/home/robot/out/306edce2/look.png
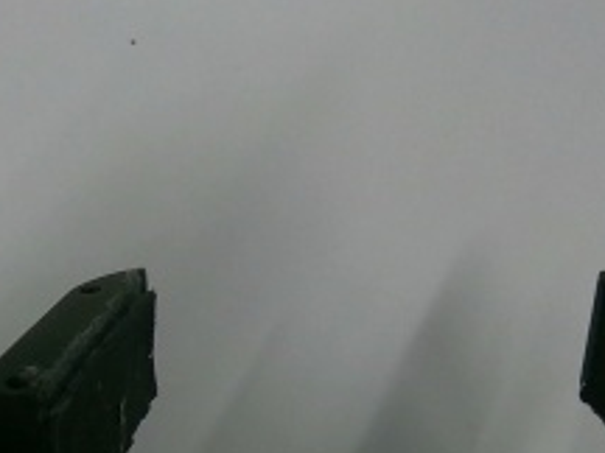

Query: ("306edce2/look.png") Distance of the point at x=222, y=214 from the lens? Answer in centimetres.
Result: 15.3 cm.
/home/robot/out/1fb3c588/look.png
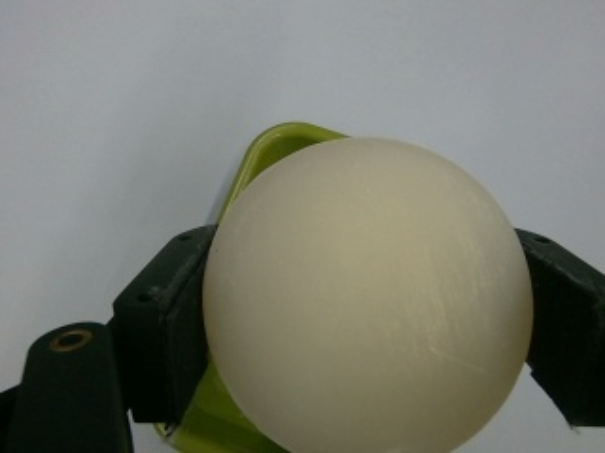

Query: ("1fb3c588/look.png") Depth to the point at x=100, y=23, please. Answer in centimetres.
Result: 23.1 cm.
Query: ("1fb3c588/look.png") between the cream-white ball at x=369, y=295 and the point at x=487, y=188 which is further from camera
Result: The point at x=487, y=188.
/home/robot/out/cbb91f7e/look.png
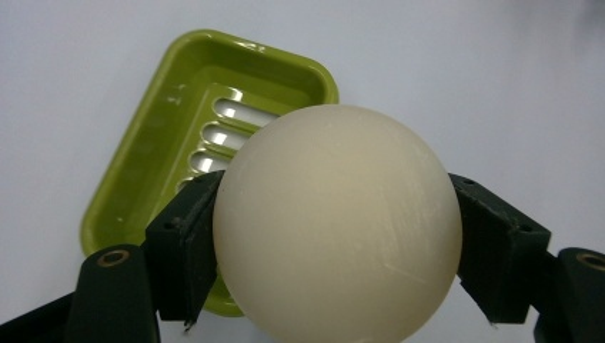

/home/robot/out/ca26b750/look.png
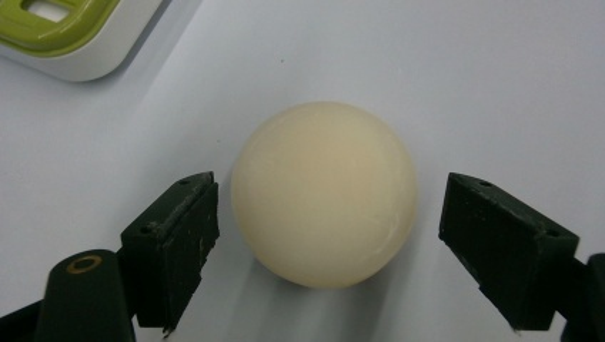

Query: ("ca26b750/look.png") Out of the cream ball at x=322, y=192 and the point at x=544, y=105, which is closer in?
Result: The cream ball at x=322, y=192.
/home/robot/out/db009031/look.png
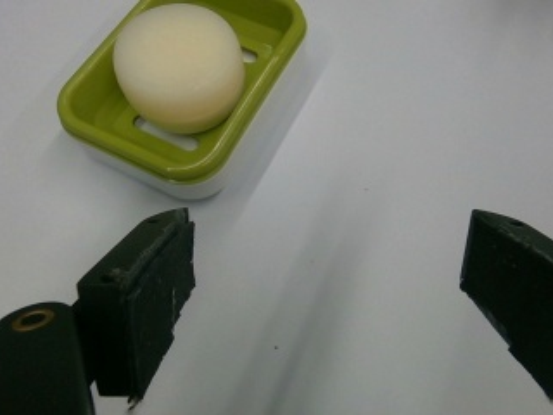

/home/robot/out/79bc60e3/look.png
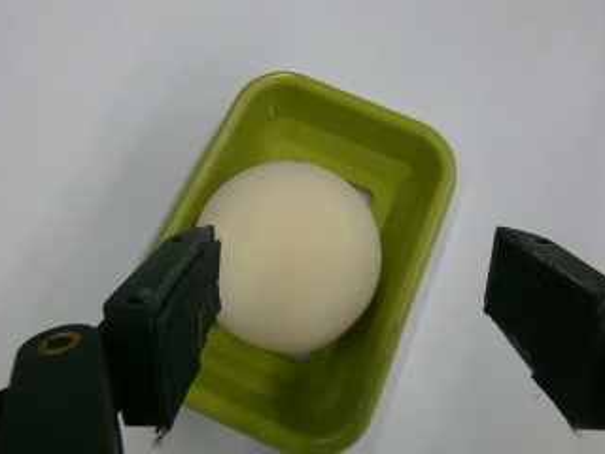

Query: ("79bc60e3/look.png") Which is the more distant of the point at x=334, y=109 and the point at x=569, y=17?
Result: The point at x=569, y=17.
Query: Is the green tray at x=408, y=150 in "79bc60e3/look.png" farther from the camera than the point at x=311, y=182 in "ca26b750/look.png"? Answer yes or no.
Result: Yes.
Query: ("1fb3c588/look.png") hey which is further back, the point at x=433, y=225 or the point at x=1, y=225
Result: The point at x=1, y=225.
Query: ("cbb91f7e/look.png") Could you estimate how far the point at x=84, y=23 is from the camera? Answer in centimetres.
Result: 20.2 cm.
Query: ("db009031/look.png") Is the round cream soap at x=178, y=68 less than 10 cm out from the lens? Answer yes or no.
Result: No.
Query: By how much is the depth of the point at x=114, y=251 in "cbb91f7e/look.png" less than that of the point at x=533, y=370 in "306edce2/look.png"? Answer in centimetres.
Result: 7.5 cm.
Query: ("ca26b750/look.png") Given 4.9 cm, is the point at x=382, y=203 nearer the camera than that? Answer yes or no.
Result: No.
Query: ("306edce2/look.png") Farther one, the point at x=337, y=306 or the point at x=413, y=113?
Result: The point at x=413, y=113.
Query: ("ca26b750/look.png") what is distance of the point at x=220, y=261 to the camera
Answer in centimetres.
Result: 13.3 cm.
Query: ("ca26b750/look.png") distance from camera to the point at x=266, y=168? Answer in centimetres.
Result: 10.7 cm.
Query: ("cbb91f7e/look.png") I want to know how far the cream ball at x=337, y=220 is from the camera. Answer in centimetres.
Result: 7.1 cm.
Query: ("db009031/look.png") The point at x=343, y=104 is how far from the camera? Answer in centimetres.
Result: 23.2 cm.
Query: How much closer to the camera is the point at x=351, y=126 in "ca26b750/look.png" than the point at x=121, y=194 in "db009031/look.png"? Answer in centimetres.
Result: 10.2 cm.
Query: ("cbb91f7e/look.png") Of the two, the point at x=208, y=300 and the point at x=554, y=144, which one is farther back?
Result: The point at x=554, y=144.
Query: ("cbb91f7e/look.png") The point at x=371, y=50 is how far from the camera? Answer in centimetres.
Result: 20.7 cm.
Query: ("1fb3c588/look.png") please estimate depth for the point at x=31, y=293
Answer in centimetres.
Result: 19.3 cm.
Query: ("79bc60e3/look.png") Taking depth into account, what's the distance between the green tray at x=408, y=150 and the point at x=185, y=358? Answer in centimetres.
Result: 12.6 cm.
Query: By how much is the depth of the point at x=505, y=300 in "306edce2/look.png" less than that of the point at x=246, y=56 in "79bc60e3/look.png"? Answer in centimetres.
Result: 6.3 cm.
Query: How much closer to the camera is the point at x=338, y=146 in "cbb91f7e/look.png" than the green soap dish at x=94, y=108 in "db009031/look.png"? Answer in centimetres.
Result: 13.1 cm.
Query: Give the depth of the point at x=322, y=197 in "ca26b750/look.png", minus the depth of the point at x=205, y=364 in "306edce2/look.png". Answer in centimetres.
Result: -3.4 cm.
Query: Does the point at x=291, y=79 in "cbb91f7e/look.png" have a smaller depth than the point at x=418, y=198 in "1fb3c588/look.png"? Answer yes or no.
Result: No.
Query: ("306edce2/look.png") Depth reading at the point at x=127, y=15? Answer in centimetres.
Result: 17.8 cm.
